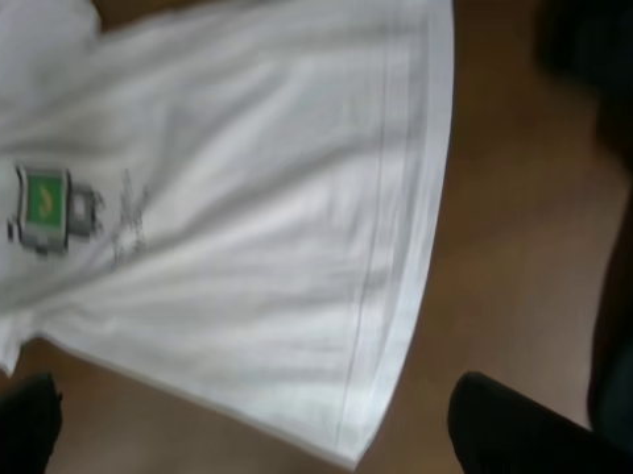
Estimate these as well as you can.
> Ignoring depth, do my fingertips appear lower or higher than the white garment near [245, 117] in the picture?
lower
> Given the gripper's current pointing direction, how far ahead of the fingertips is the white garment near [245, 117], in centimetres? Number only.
36.0
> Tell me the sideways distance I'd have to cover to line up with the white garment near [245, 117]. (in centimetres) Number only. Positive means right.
-1.1
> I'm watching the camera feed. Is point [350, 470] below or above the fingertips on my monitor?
below
